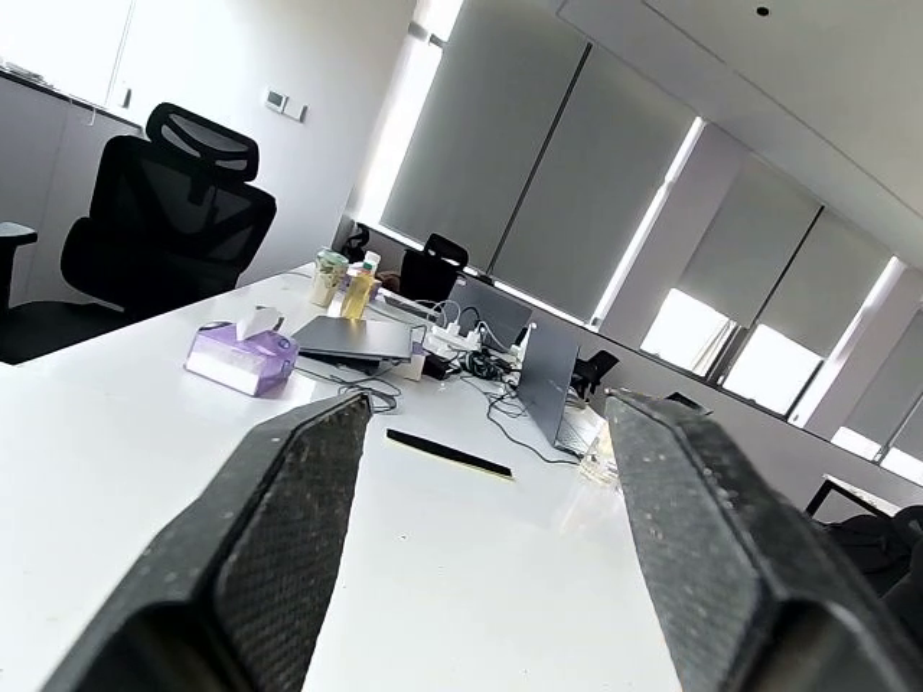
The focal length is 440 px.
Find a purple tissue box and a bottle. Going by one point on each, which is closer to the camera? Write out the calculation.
Purple tissue box: at (251, 366), depth ≈ 58.0 cm
Bottle: at (361, 287), depth ≈ 117.0 cm
Compare the depths: 58.0 < 117.0
Answer: purple tissue box
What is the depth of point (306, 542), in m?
0.07
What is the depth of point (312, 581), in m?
0.07
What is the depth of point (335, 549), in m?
0.08
